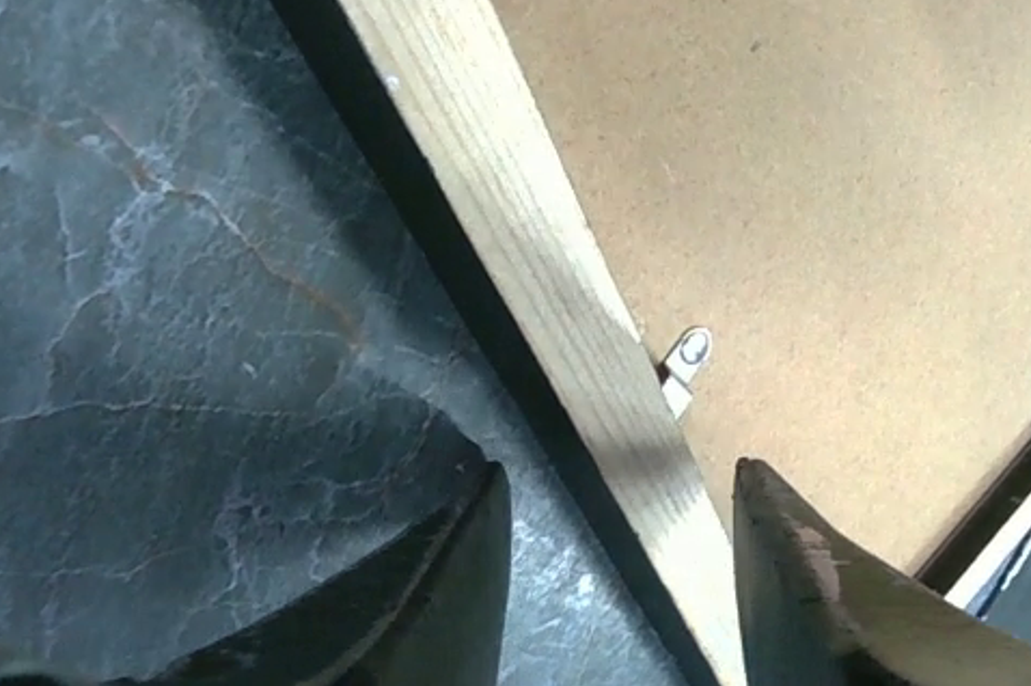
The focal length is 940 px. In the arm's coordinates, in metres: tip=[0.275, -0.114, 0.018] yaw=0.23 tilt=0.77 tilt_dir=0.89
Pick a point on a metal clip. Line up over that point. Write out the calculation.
Metal clip: pixel (686, 357)
Going straight down, the gripper lands at: (617, 481)
Gap right in the image ≈ 0.018 m
Gap up in the image ≈ 0.015 m
Image right, in the arm's axes = (cos(yaw), sin(yaw)) = (cos(0.23), sin(0.23)) = (0.974, 0.228)
Image up, in the arm's axes = (-sin(yaw), cos(yaw)) = (-0.228, 0.974)
Move = gap right × image right + gap up × image up = 0.018 × (0.974, 0.228) + 0.015 × (-0.228, 0.974) = (0.014, 0.019) m
Target = tip + move = (0.275, -0.114) + (0.014, 0.019) = (0.289, -0.095) m
Distance to move = √(0.014² + 0.019²) = 0.024 m
Lined up before the move (within 0.02 m)? 0.024 ≥ 0.02, so no
